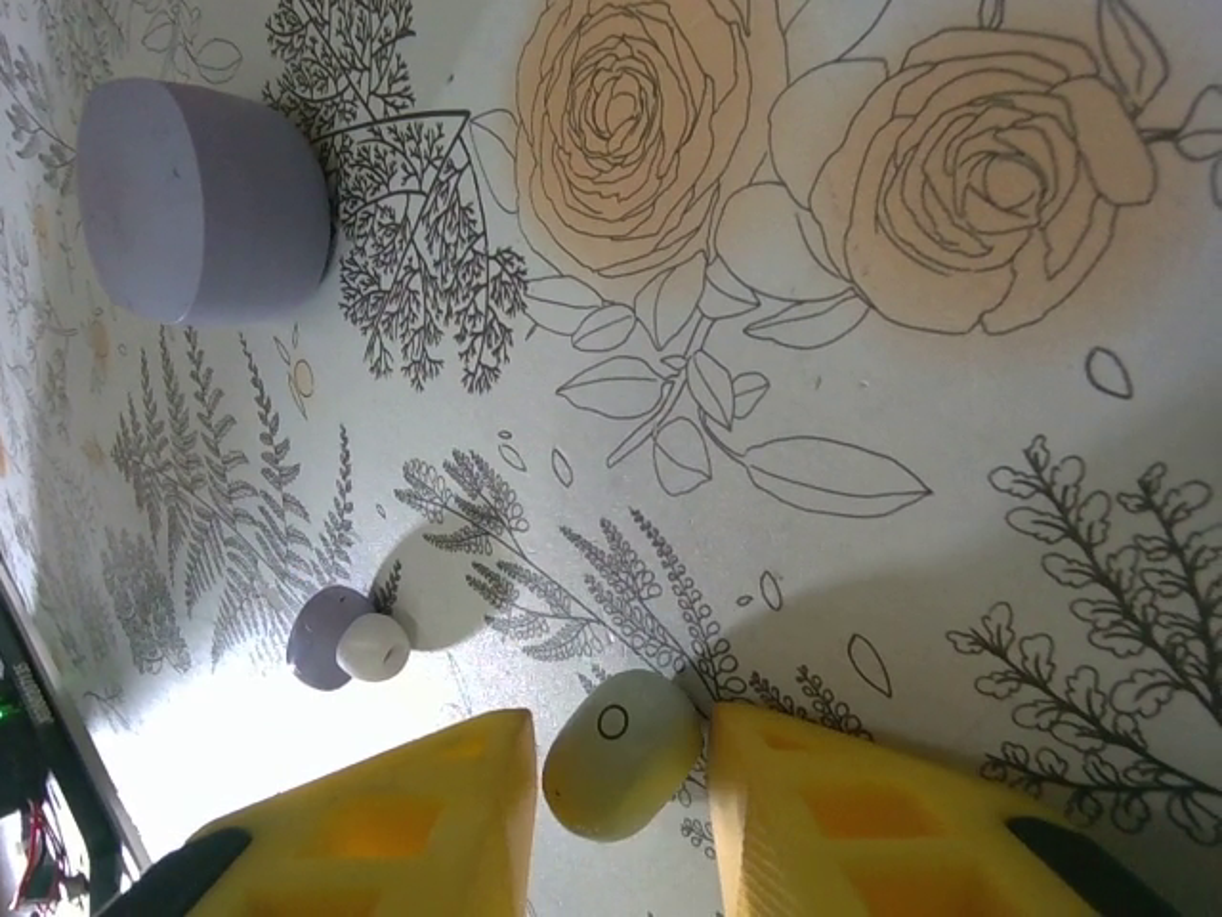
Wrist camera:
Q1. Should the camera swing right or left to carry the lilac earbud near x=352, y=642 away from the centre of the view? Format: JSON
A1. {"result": "right"}

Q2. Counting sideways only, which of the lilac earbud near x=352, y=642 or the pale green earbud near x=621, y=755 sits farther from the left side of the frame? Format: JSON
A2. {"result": "the pale green earbud"}

